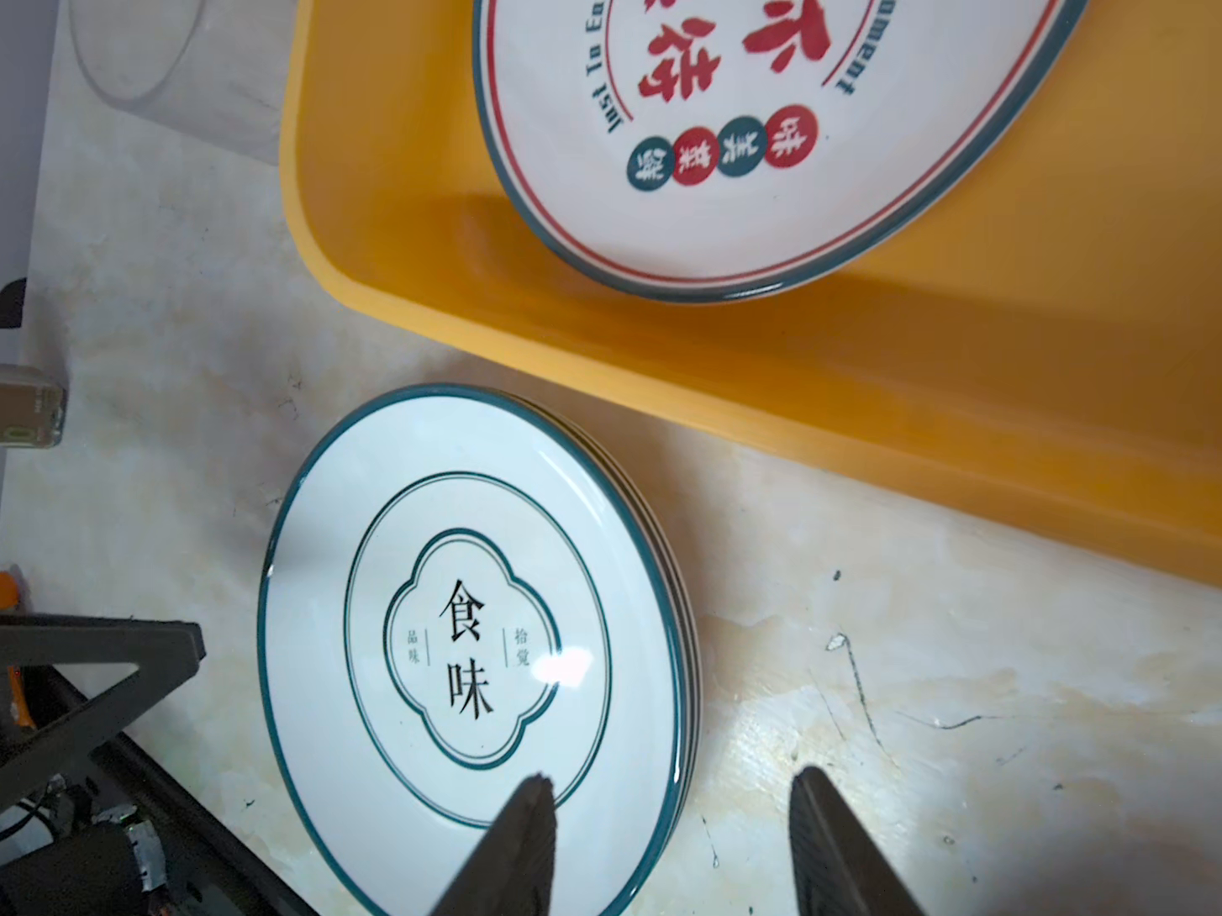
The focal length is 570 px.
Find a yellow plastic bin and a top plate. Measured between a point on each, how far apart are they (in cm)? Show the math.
Yellow plastic bin: pixel (1166, 351), depth ≈ 15.2 cm
Top plate: pixel (718, 144), depth ≈ 18.7 cm
Offset in the image plane ≈ 13.7 cm
Depth offset = 18.7 - 15.2 = 3.5 cm
Distance = √(offset in the image plane² + depth offset²) = √(13.7² + 3.5²) = 14.1 cm
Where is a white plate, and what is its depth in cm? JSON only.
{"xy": [471, 645], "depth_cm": 22.8}
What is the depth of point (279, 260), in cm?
29.4
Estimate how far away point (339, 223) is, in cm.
18.8
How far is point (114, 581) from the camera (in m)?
0.36
